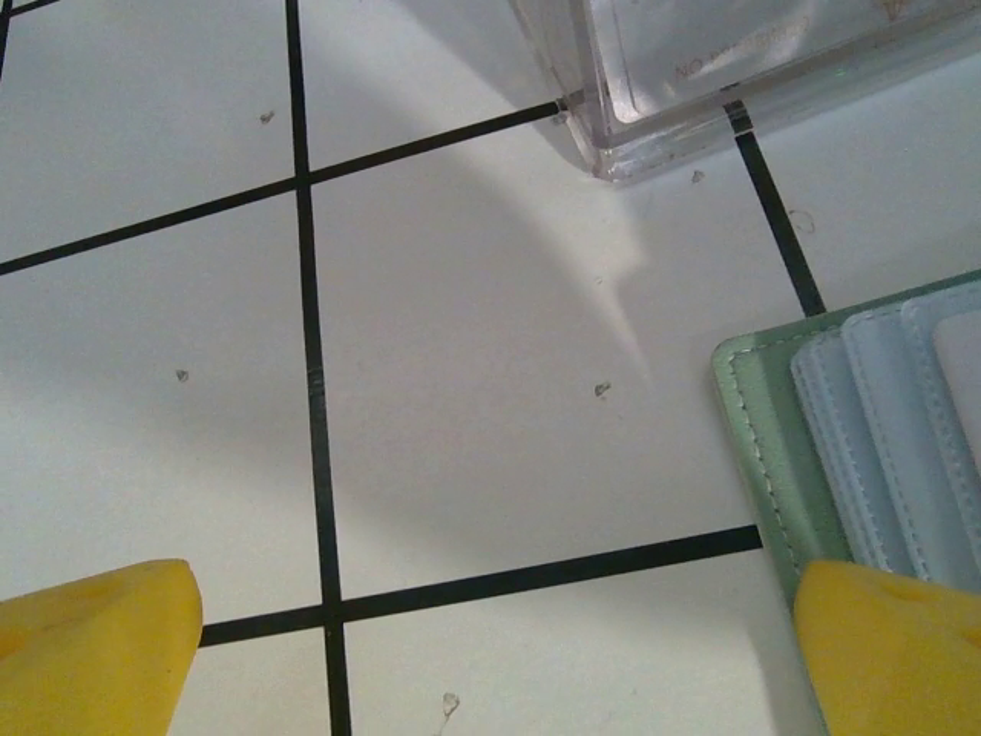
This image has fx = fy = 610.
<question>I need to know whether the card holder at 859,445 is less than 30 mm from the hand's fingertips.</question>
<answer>Nope</answer>
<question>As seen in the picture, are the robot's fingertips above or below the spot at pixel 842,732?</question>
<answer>Above</answer>
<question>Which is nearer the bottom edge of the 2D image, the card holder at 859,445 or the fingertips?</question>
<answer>The fingertips</answer>
